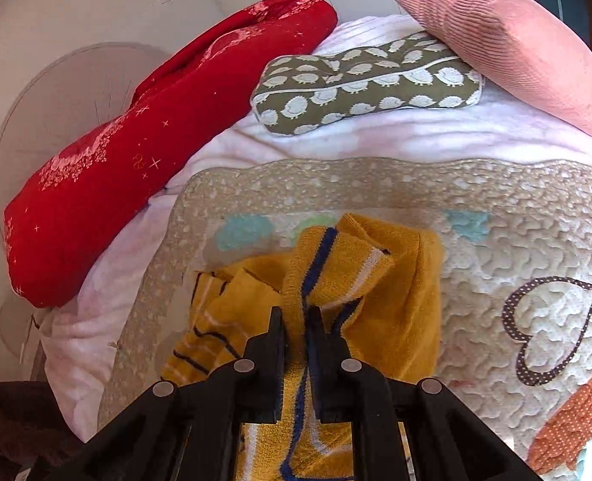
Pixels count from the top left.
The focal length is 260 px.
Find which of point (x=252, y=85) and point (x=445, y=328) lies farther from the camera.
Point (x=252, y=85), by depth.

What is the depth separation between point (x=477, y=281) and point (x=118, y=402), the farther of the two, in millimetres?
by 78 millimeters

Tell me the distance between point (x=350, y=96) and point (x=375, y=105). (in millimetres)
~43 millimeters

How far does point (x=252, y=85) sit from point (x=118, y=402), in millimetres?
Straight line: 705 millimeters.

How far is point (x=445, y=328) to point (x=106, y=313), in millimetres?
Around 553 millimeters.

